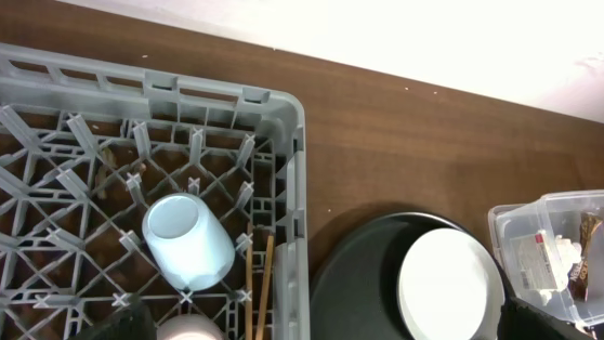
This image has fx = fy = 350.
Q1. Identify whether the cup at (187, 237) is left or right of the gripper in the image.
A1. left

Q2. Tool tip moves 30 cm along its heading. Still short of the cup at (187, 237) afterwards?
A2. no

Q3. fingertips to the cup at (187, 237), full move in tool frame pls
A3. 12.0 cm left; 9.2 cm down; 18.3 cm forward

